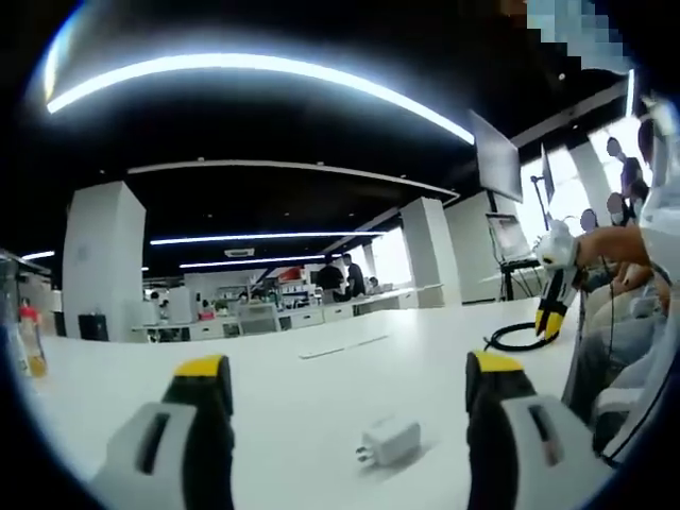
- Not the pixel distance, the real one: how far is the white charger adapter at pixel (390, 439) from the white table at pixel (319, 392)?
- 0.8 feet.
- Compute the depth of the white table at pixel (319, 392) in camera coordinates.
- 1.1 feet.
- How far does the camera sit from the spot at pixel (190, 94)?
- 4.6 feet.
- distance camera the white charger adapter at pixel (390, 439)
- 0.5 feet.
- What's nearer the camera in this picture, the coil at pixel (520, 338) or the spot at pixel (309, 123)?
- The coil at pixel (520, 338).
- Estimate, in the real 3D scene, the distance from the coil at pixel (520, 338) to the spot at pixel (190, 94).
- 9.3 feet.
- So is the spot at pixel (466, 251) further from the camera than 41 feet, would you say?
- No.
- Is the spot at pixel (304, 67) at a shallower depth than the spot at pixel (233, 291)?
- Yes.
